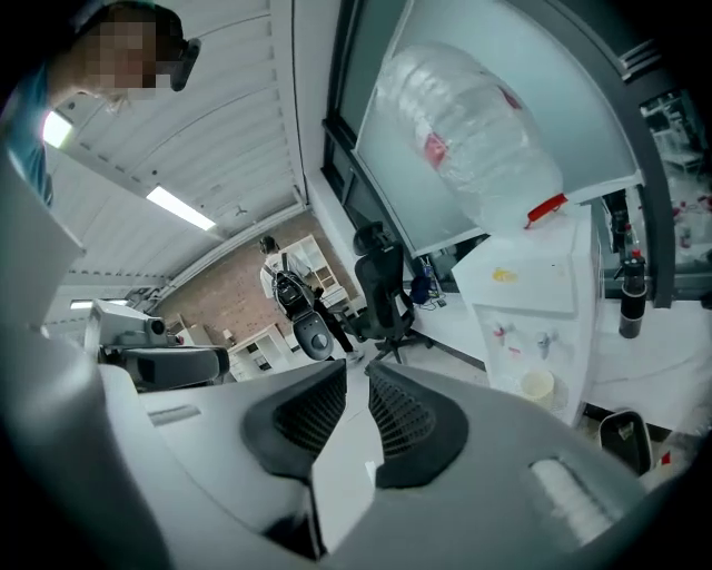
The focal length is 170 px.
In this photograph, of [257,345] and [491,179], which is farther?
[257,345]

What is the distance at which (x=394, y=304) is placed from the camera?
1.18m

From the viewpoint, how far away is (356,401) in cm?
119.8

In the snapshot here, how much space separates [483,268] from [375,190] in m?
1.53

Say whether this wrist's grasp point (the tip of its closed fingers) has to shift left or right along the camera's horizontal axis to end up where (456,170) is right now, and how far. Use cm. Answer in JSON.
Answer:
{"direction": "right", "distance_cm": 19.7}

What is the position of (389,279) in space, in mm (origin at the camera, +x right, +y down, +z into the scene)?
(230, -23, 1151)

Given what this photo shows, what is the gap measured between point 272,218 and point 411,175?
296.6 centimetres

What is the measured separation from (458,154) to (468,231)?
84.7cm

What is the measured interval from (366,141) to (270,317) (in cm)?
343.2

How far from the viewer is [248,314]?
320.5 cm

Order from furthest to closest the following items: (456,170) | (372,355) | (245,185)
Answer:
(245,185), (372,355), (456,170)

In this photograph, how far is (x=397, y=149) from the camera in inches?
40.02

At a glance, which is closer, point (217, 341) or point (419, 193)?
point (419, 193)

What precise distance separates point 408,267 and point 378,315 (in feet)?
2.31

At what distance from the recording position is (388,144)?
3.441 ft

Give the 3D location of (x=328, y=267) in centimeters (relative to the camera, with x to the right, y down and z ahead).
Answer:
(-56.8, -31.5, 336.6)

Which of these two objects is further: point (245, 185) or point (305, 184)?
point (305, 184)

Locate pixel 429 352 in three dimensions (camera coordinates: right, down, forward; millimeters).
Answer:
(631, 596, 1325)

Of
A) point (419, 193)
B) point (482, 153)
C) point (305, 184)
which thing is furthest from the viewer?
point (305, 184)

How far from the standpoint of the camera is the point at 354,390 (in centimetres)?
133.3

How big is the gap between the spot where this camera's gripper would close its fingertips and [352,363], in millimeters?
1792

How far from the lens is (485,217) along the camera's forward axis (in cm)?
27.8

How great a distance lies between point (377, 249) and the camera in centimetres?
103.6

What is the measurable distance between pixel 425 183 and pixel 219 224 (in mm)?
3451

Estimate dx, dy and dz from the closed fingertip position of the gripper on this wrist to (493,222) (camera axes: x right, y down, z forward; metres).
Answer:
(0.278, -0.174, 0.163)

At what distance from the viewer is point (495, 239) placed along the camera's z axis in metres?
0.31

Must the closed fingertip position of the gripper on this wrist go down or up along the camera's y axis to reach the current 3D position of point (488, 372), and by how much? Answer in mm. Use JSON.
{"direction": "down", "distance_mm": 224}
